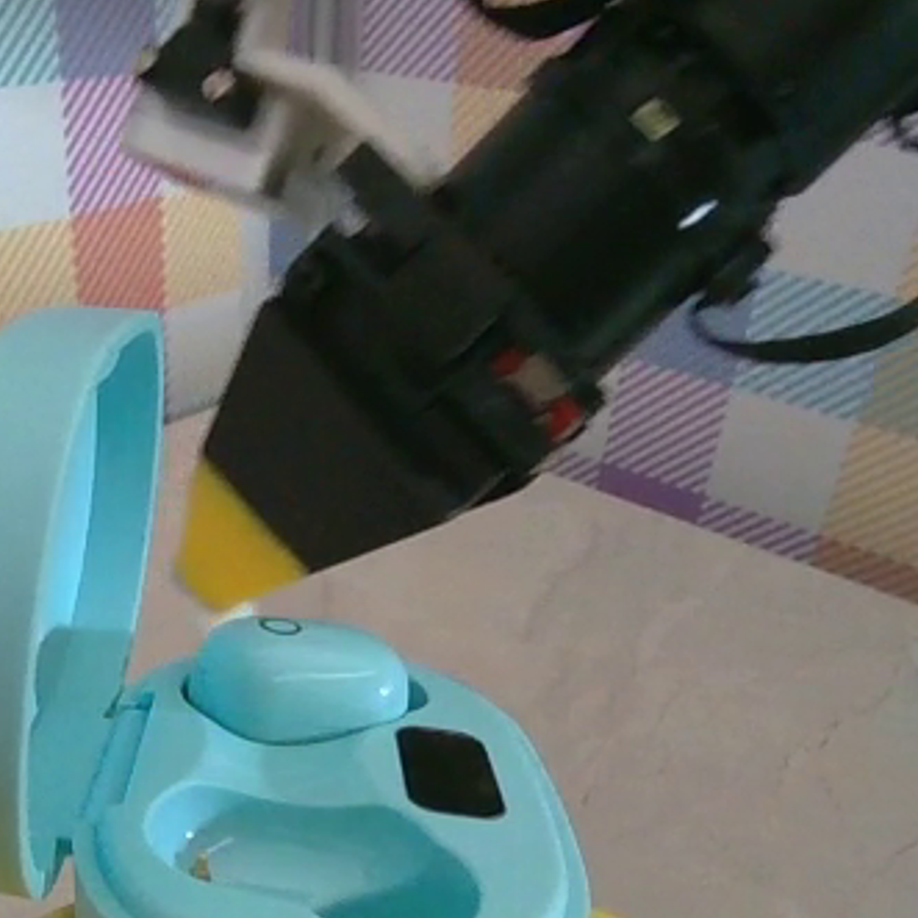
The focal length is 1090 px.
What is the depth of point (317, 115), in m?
0.24
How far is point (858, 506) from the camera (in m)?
0.77
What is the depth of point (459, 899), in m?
0.08
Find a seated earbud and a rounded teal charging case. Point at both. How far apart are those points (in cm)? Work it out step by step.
Seated earbud: at (281, 683), depth ≈ 9.6 cm
Rounded teal charging case: at (331, 880), depth ≈ 8.6 cm
Gap across the image ≈ 1.5 cm
Depth gap = 9.6 − 8.6 = 1.0 cm
Total distance = √(gap across the image² + depth gap²) = √(1.5² + 1.0²) = 1.8 cm
